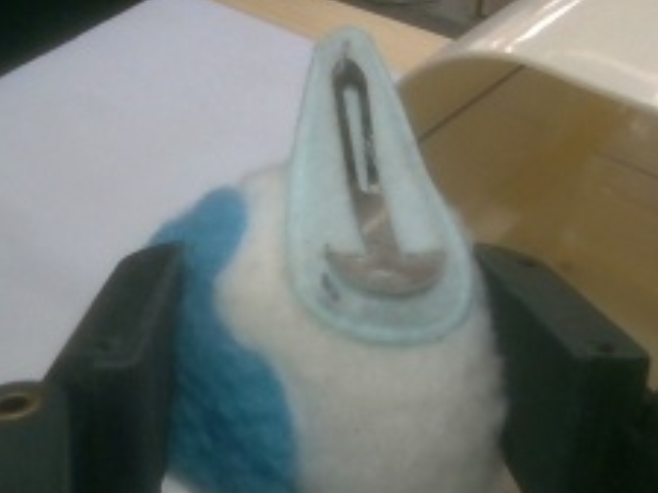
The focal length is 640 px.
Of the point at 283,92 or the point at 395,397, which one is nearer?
the point at 395,397

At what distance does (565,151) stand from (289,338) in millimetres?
225

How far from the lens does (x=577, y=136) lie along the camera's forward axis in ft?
0.874

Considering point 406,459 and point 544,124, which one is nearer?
point 406,459

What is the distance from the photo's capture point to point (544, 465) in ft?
0.252

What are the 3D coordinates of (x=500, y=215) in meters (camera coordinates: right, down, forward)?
(0.064, -0.012, 0.247)

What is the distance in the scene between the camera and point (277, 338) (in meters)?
0.074

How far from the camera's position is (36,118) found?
1.614 feet

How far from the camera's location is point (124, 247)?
0.392 metres

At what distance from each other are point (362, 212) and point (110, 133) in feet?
1.425

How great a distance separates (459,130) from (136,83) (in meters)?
0.389

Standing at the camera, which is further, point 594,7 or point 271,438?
point 594,7

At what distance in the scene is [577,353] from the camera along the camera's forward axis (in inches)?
2.81

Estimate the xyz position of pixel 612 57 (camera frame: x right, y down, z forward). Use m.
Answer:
(0.055, -0.037, 0.131)

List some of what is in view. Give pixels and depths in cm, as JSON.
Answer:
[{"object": "blue-and-white plush toy", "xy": [339, 380], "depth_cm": 7.4}]

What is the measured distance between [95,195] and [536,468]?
1.308 feet

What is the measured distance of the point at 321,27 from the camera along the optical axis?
59.6cm

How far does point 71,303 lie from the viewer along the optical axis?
36.2 centimetres
